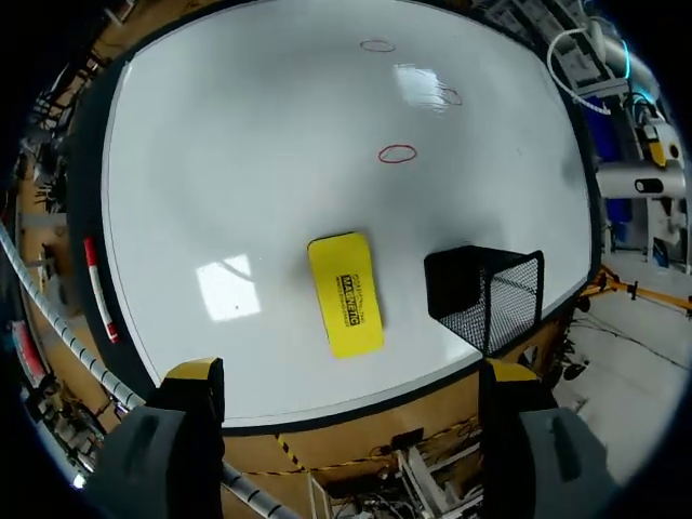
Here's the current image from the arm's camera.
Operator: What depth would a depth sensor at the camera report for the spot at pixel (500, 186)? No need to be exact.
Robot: 24 cm.
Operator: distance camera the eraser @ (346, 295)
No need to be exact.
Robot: 19 cm.
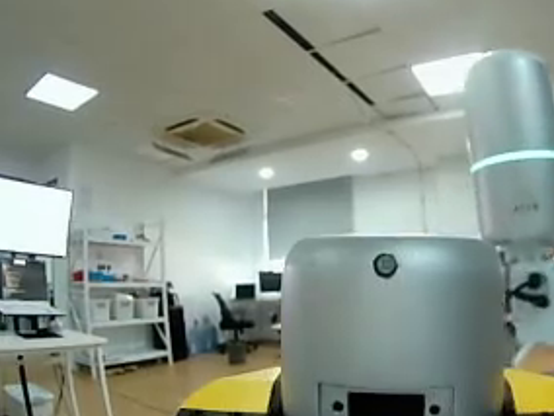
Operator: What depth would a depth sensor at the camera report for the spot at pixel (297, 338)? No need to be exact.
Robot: 8 cm.
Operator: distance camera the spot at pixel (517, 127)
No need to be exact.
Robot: 32 cm.
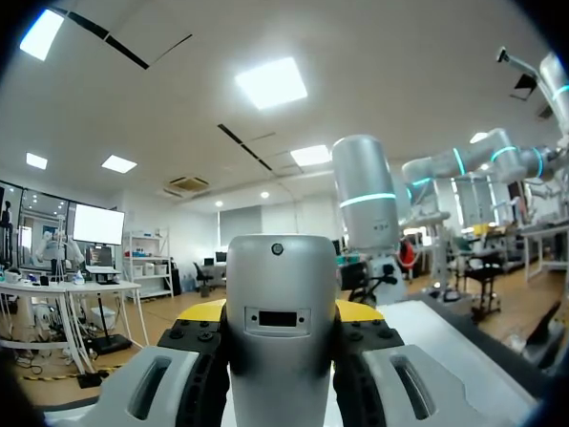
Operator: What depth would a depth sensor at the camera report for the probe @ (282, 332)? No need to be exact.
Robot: 7 cm.
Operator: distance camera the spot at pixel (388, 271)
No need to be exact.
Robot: 26 cm.
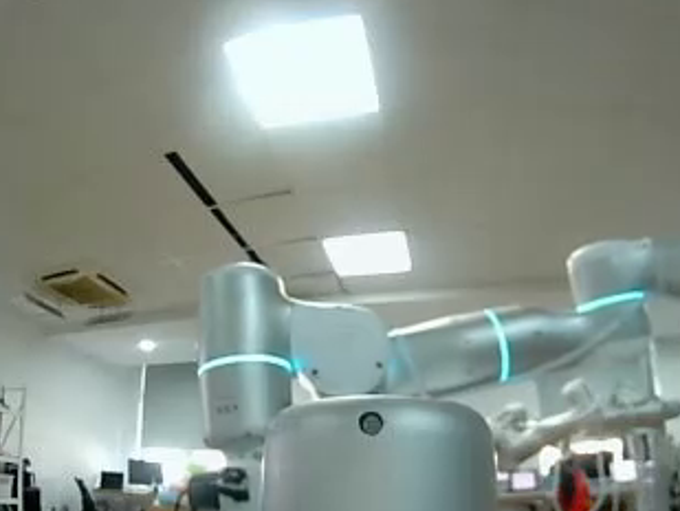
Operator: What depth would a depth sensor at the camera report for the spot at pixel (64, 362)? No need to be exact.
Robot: 474 cm.
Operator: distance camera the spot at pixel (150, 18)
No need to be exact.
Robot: 173 cm.
